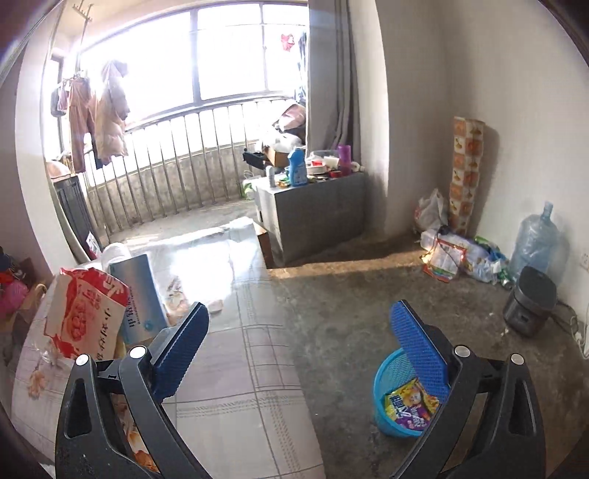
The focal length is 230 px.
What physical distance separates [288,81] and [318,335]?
2.509 m

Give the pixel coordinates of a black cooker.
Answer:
(530, 302)

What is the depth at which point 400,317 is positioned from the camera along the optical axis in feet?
0.302

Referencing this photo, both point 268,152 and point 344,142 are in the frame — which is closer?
point 344,142

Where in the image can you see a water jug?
[534,240]

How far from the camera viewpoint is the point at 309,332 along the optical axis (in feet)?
2.677

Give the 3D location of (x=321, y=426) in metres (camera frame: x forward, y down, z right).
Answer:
(0.496, 0.533, 0.056)

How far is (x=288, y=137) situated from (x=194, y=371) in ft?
4.971

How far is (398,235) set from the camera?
4.573 ft

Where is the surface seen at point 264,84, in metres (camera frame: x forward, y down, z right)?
(2.031, -1.744, -0.420)

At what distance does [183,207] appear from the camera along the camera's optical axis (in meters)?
2.191

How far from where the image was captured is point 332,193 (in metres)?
1.190

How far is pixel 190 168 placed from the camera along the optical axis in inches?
80.48

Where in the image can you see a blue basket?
[378, 400]

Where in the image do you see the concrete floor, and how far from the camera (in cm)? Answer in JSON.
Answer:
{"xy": [350, 295], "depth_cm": 97.3}

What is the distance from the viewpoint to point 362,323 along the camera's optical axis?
827 millimetres

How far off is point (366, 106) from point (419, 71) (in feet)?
1.407

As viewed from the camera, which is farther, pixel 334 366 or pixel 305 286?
pixel 305 286

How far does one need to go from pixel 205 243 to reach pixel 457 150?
1.350m

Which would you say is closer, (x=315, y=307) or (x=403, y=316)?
(x=403, y=316)

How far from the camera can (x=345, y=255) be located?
125.3 cm
